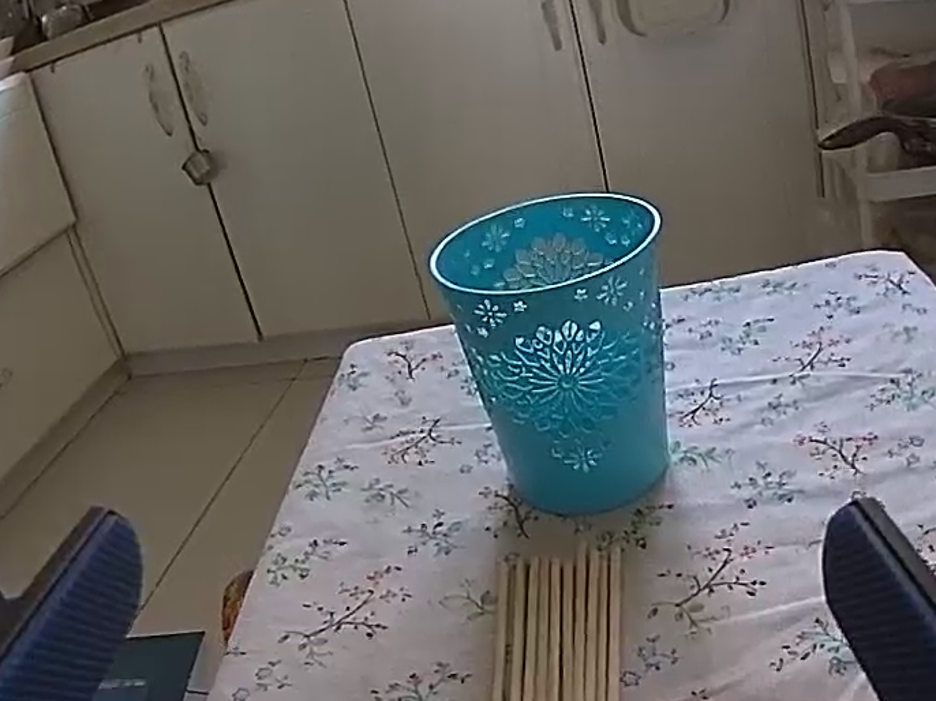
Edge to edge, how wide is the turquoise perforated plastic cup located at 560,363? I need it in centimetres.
Probably around 11.0cm.
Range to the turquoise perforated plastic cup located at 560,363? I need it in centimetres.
I'd estimate 43.0cm.
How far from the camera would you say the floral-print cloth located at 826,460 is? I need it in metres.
The floral-print cloth located at 826,460 sits about 0.468m away.
